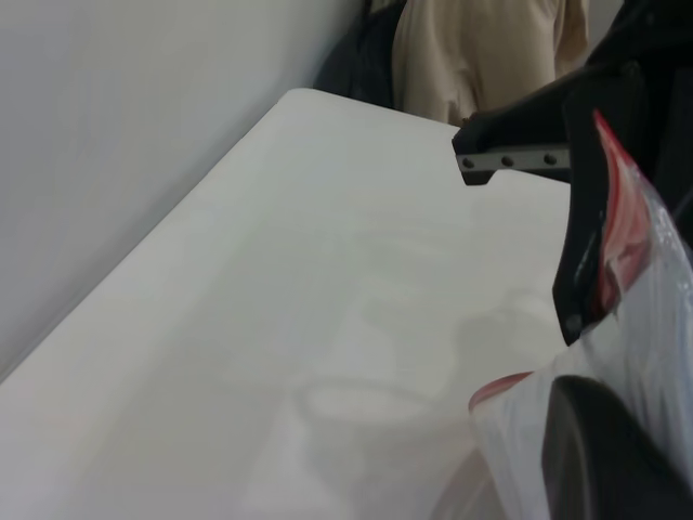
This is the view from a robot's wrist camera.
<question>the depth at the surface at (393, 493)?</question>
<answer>34.6 cm.</answer>
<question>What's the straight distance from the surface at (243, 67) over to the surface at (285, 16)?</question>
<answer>9.8 cm.</answer>
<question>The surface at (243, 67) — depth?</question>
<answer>60.8 cm.</answer>
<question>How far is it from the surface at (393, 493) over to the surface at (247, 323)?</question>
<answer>15.3 cm.</answer>
